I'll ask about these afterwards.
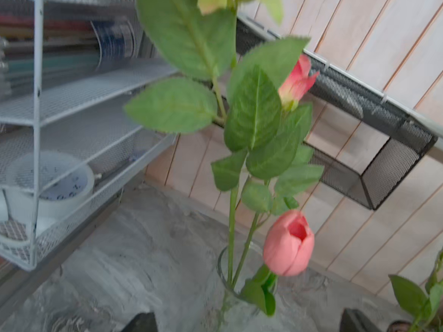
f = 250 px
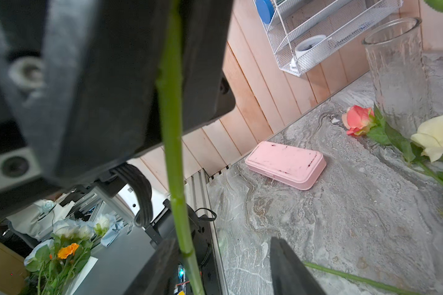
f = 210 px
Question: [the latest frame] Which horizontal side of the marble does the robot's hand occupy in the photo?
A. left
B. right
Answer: A.

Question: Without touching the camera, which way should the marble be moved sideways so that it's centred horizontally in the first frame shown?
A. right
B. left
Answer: A.

